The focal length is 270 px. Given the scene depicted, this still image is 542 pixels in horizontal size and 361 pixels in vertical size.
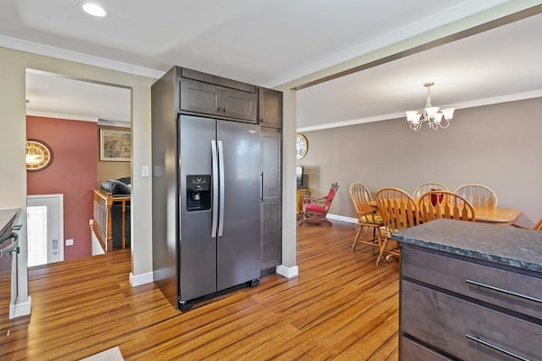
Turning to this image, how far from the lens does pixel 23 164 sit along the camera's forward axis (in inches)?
94.3

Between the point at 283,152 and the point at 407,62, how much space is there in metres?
1.66

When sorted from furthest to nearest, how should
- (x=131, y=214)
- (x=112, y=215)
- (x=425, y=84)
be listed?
(x=112, y=215) > (x=425, y=84) > (x=131, y=214)

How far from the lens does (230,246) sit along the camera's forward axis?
2728 mm

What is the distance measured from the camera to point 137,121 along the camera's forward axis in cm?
292

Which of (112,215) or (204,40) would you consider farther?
(112,215)

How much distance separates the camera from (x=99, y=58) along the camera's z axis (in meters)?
2.64

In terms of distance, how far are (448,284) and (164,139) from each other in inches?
98.6

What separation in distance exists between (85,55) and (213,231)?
82.7 inches

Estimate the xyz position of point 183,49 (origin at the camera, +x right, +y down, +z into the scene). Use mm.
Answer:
(-805, -1210, 2446)

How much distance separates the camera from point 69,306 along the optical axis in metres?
2.49

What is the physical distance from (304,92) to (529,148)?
3.46m

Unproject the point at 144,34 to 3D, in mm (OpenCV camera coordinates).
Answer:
(-1037, -1199, 2189)

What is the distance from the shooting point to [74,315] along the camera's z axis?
2347mm

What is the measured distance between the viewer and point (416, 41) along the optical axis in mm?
2001

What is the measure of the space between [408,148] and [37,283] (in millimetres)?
6081

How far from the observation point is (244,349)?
1.93 metres

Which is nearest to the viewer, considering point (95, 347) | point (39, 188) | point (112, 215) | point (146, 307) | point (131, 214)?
point (95, 347)

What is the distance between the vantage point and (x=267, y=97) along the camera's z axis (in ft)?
10.0

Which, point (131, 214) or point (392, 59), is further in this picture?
point (131, 214)

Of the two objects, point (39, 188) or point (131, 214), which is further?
point (39, 188)

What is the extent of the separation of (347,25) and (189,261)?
240 centimetres

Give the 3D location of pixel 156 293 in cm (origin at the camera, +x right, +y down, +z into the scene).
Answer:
(-117, 116, 277)
